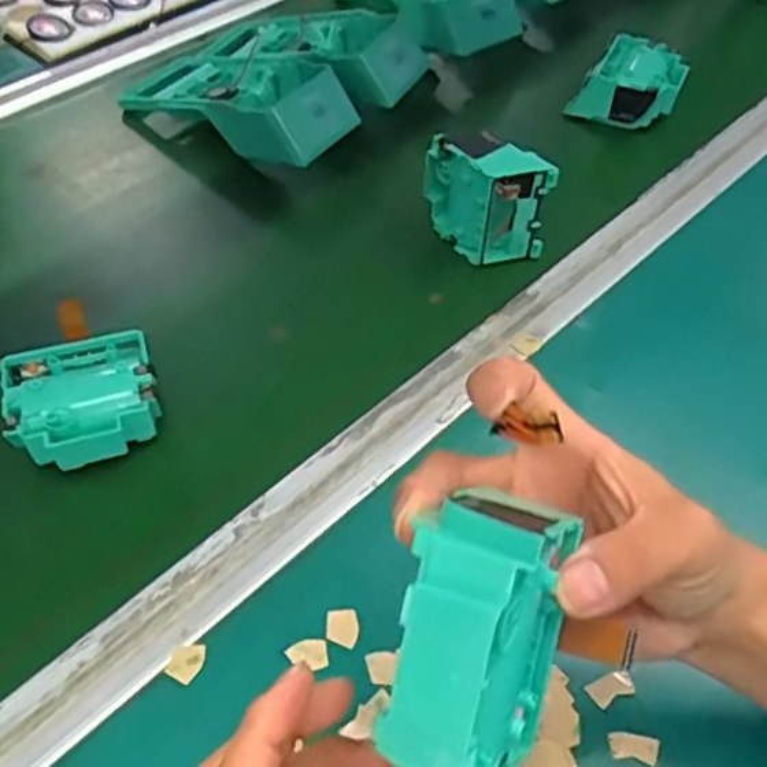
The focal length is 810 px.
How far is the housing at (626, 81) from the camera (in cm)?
64.3
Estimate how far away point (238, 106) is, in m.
0.588
